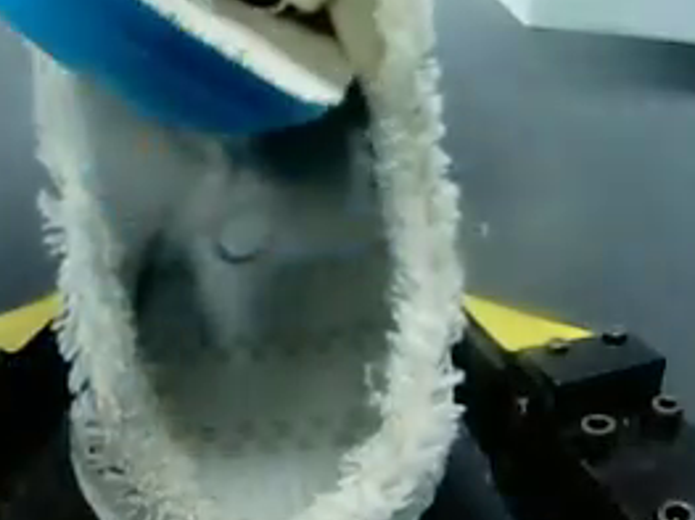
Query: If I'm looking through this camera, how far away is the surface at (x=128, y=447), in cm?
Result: 8.2
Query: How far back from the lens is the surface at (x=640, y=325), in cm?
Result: 15.6
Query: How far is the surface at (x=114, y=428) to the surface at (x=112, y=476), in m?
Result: 0.008
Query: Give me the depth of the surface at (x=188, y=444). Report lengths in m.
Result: 0.097
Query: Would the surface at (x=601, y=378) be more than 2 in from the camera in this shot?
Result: yes
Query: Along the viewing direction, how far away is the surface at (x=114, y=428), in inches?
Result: 3.2
